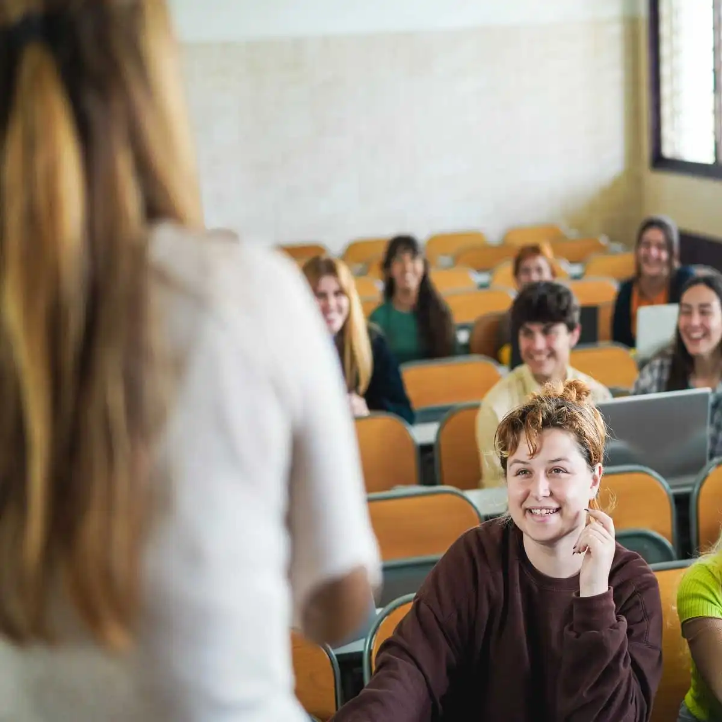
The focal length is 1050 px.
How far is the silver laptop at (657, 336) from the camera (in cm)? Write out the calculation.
Edge pixels: (647, 305), (647, 359)
Physical size ≈ 23.1 cm
Size in pixels = 359 − 305 = 54 px
Depth = focal length × physical size / size in pixels = 1050 × 23.1 / 54 = 449.2 cm
